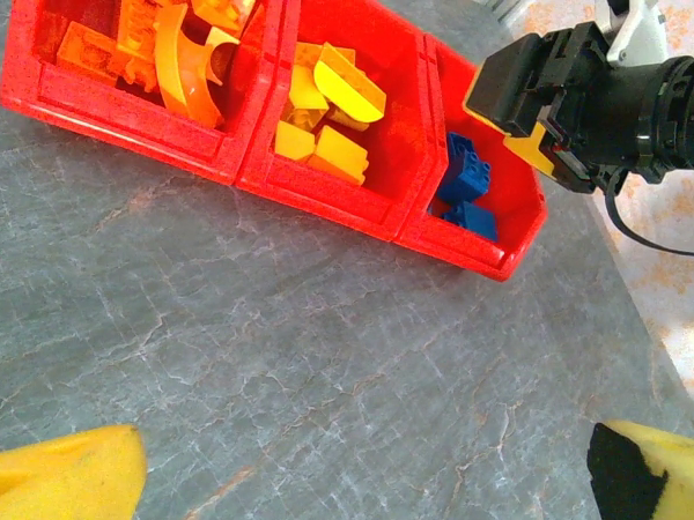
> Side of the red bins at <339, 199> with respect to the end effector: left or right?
left
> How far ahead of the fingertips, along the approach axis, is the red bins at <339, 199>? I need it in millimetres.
229
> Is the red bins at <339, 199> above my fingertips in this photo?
yes
